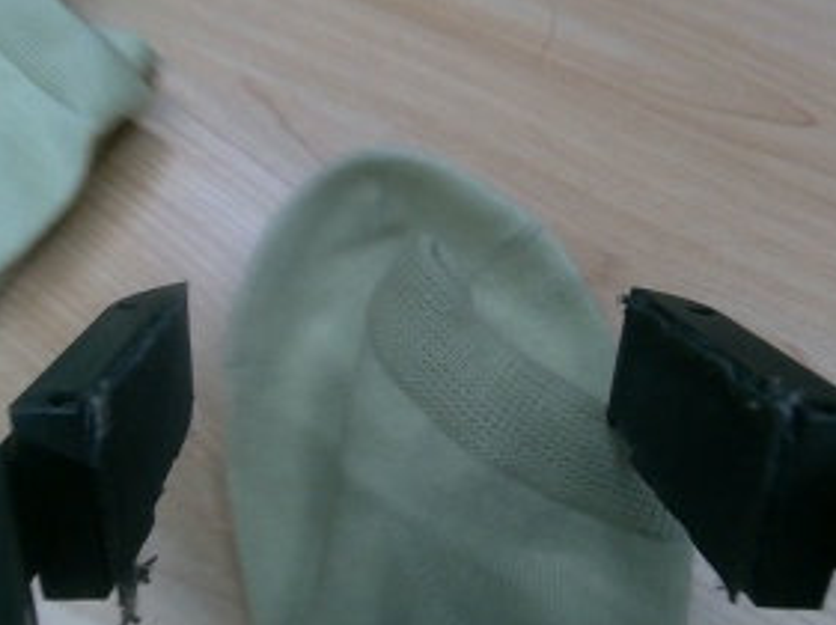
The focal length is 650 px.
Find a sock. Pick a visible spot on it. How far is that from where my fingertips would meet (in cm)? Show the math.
Where the fingertips would meet: at (389, 337), depth ≈ 11.2 cm
Sock: at (459, 531), depth ≈ 9.1 cm
Ahead = object depth − fingertip depth = 9.1 − 11.2 = -2.1 cm
Right of the fingertips ≈ 0.8 cm
Down from the fingertips ≈ 2.6 cm
Distance = √(ahead² + right² + down²) = √((-2.1)² + 0.8² + 2.6²) = 3.4 cm
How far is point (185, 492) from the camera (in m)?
0.122
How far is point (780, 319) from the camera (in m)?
0.134
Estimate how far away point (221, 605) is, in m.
0.114
